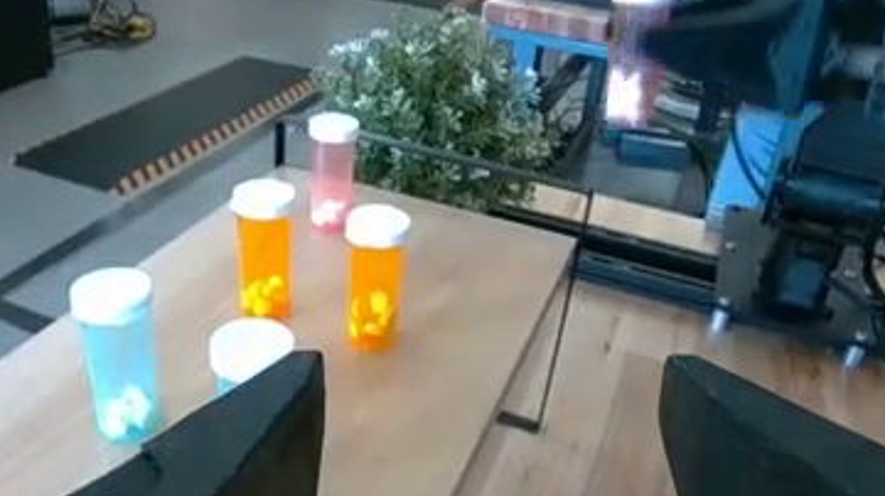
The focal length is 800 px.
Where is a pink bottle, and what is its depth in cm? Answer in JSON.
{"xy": [335, 126], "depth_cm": 43.1}
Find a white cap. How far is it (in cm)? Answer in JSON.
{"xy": [111, 293], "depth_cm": 27.6}
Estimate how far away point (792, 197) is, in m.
0.624
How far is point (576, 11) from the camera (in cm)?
169.6
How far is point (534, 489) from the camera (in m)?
0.496
